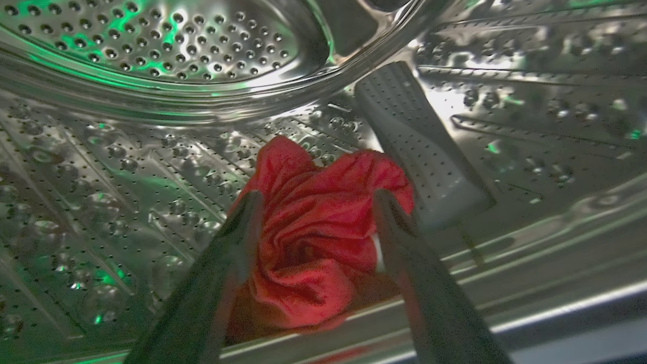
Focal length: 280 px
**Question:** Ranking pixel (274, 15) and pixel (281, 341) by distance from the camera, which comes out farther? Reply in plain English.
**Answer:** Depth comparison of pixel (274, 15) and pixel (281, 341): the farther is pixel (274, 15).

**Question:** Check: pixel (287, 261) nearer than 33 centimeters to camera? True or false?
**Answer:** True.

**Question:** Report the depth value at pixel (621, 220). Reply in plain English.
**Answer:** Pixel (621, 220) sits 12.0 centimeters from the camera.

